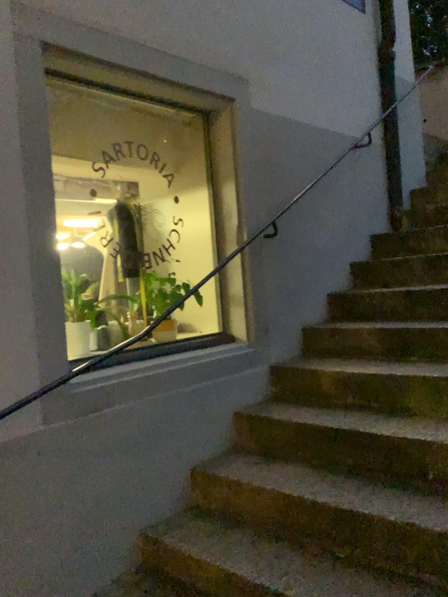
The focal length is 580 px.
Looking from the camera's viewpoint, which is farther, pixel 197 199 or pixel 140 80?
pixel 197 199

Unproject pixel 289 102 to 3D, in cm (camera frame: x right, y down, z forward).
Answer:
(39, -115, 336)

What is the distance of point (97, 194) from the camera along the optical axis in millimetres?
3683

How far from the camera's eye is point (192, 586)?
212 cm

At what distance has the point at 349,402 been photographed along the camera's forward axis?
106 inches

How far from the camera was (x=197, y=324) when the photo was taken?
323 cm

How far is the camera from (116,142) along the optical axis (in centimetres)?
281

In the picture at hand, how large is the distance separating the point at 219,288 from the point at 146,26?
4.33 feet

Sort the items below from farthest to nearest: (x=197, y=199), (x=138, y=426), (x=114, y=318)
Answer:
(x=197, y=199) → (x=114, y=318) → (x=138, y=426)

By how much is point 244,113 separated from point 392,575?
2.24 m

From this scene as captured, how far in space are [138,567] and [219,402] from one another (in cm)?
82

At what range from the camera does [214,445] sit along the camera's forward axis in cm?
277

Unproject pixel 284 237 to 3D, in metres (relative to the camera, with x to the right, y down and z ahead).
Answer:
(0.34, -0.35, 3.26)

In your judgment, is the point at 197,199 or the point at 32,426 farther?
the point at 197,199

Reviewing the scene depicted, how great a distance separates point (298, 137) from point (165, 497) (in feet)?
7.01

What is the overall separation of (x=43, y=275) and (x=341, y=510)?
1.34 m

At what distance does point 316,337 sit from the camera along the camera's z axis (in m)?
3.26

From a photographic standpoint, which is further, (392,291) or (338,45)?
(338,45)

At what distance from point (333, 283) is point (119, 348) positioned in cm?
165

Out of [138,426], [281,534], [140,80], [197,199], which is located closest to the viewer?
[281,534]

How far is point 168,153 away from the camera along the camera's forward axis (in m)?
3.23

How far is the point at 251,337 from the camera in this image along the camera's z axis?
3025 mm

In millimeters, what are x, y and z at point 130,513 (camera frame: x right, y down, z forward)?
(-377, 863, 2337)
